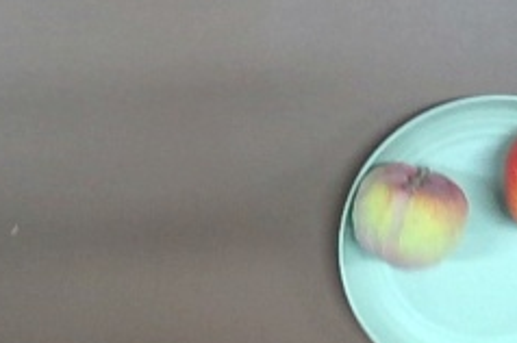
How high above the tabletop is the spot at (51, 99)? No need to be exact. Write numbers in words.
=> Zero centimetres
